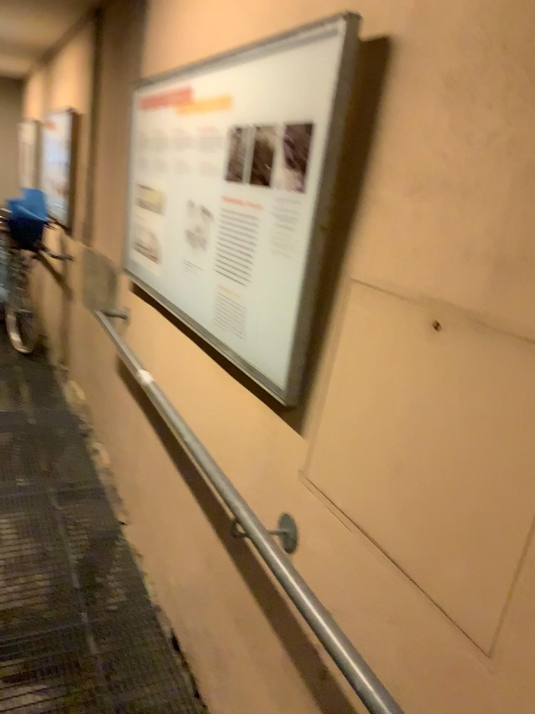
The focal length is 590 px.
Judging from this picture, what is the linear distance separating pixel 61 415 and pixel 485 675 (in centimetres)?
335

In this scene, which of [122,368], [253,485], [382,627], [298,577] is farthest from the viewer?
[122,368]

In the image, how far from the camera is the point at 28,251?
4859 millimetres

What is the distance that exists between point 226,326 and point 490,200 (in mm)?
951

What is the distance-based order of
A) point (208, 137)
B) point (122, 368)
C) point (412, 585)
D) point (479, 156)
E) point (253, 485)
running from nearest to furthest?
point (479, 156) < point (412, 585) < point (253, 485) < point (208, 137) < point (122, 368)

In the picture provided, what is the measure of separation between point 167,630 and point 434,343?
162cm

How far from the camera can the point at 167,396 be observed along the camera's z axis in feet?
7.26

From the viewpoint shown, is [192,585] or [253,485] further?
[192,585]

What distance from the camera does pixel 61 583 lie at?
91.7 inches

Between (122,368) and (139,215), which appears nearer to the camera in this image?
(139,215)

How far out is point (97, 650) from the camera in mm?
2049

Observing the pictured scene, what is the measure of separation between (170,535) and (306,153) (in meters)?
1.52

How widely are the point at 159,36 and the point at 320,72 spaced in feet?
4.09

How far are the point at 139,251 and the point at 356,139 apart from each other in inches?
55.0

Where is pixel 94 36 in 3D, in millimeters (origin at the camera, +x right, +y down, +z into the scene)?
(-1158, -2107, 3977)

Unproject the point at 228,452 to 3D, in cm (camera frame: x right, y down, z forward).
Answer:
(-11, 31, 177)

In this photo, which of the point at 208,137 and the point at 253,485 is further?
the point at 208,137

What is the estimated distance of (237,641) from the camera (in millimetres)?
1931

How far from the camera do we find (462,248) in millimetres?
1031

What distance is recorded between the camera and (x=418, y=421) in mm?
1118

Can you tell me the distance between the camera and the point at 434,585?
1043mm

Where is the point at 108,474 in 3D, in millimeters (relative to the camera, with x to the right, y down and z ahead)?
(-850, 672, 3176)

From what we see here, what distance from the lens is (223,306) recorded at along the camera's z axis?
1824 millimetres
